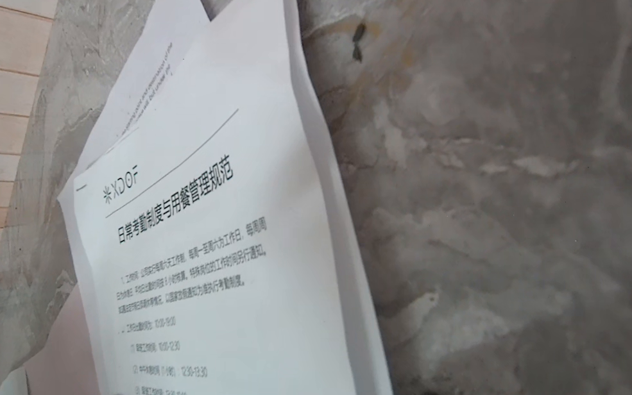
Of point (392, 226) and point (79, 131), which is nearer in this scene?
point (392, 226)

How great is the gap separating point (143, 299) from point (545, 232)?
0.613ft

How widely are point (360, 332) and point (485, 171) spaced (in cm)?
5.1

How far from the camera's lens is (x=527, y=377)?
88 millimetres

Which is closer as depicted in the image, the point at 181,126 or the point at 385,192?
the point at 385,192

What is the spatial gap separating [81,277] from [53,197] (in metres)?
0.10

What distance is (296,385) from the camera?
13.2 centimetres

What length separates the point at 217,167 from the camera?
158mm

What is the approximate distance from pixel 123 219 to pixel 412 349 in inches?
7.12

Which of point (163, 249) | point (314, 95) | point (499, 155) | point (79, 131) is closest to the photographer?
point (499, 155)

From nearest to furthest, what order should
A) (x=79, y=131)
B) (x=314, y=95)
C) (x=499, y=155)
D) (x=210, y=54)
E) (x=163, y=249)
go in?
1. (x=499, y=155)
2. (x=314, y=95)
3. (x=210, y=54)
4. (x=163, y=249)
5. (x=79, y=131)

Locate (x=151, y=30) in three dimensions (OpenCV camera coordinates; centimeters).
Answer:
(-8.2, -7.7, 20.1)

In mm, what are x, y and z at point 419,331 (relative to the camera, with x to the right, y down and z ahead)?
(23, 29, 104)

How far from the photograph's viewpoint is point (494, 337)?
9.2cm

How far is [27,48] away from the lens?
404 mm

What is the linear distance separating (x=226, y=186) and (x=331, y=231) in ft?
0.17

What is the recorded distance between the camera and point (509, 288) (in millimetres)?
89

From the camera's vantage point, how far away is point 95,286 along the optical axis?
266mm

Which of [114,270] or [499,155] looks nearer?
[499,155]

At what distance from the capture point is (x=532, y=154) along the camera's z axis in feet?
0.28

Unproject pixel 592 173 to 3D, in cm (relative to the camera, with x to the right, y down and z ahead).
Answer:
(4.6, -0.4, 7.9)

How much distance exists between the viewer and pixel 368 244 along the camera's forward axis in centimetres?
11.3
